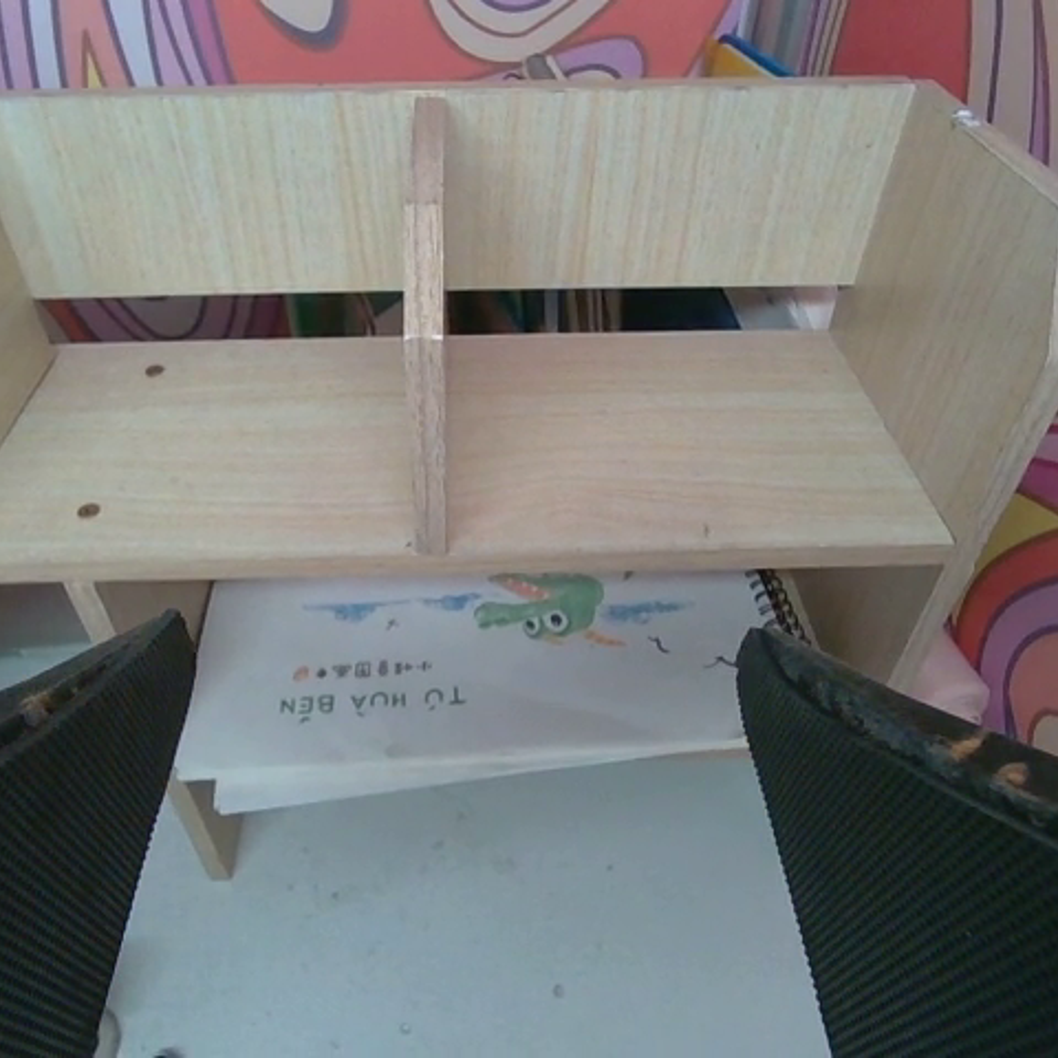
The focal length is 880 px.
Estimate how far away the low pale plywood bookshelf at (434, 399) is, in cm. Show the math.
Actual span ≈ 18.1 cm
Edges: (434, 89), (434, 571)
Span in pixels = 571 - 89 = 482 px
Depth = focal length * actual span / span in pixels = 880 * 18.1 / 482 = 33.0 cm
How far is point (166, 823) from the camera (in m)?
0.51
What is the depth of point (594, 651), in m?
0.42
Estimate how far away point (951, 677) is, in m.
0.49
